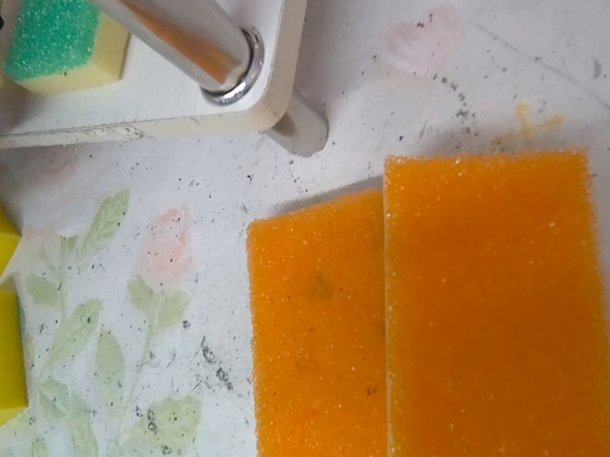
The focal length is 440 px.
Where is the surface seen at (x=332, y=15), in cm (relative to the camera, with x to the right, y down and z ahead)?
(1.5, -10.6, 23.7)

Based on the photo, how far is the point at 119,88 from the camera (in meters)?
0.207

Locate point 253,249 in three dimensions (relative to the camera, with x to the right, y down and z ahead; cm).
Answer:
(-2.4, 1.0, 20.3)

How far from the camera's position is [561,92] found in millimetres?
173

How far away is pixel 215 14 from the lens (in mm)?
151

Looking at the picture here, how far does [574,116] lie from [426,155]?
5.7 cm

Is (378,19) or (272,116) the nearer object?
(272,116)

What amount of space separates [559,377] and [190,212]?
19.9 cm

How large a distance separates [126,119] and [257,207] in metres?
0.075

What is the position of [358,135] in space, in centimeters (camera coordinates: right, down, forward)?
(2.6, -4.2, 21.3)

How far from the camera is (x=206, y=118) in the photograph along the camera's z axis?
0.177 meters

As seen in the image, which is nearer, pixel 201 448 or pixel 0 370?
pixel 201 448

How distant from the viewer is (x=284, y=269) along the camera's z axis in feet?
0.633

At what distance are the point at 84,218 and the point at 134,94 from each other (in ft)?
0.470

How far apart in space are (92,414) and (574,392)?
0.843 feet

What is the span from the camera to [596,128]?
0.539 ft

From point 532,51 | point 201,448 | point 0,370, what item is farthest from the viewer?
point 0,370

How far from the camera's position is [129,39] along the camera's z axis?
0.210 m

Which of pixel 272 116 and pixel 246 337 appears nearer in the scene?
pixel 272 116

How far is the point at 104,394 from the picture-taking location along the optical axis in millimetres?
262

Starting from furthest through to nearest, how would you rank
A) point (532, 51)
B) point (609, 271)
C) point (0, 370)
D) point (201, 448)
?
point (0, 370) → point (201, 448) → point (532, 51) → point (609, 271)

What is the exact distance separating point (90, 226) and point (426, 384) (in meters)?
0.254

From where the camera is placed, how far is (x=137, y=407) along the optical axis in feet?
0.808
